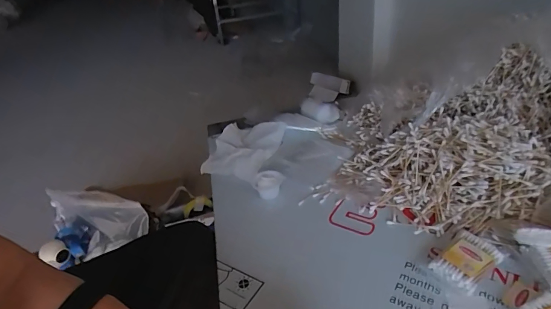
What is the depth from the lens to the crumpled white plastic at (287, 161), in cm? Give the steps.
Edges: (208, 157), (348, 156)
True span across the line of sight: about 28.2 cm
Span in the image = sqrt((348 - 208)^2 + (157 - 156)^2) = 140 px
Focal length: about 360 px
Distance = focal length * true span / span in the image = 360 * 28.2 / 140 = 72.5 cm
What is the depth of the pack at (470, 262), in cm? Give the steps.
Edges: (484, 240), (446, 282)
True span across the line of sight: about 6.9 cm
Span in the image = sqrt((484 - 446)^2 + (282 - 240)^2) = 57 px
Distance = focal length * true span / span in the image = 360 * 6.9 / 57 = 43.6 cm
